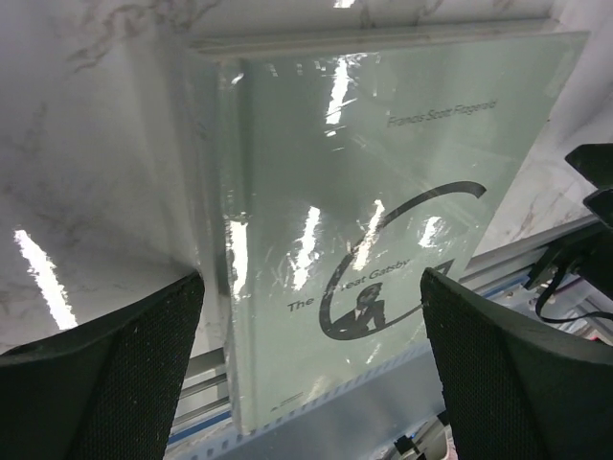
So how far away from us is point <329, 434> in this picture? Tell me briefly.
Roughly 404 mm.
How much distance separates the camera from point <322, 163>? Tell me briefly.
113 mm or so.
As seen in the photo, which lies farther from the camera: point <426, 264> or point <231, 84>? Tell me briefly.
The more distant is point <426, 264>.
